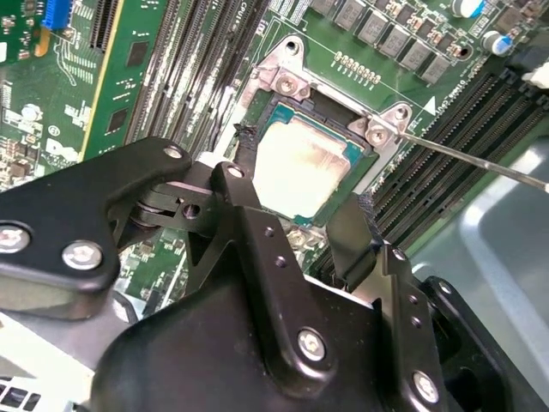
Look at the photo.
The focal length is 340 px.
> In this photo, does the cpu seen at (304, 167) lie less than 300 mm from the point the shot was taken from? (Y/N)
Y
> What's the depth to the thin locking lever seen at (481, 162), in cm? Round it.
11 cm
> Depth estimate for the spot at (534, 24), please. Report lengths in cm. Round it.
13 cm
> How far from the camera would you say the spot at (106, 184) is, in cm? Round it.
8 cm
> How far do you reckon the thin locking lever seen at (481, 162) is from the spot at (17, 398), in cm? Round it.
29 cm
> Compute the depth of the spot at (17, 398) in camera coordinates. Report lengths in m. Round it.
0.21 m
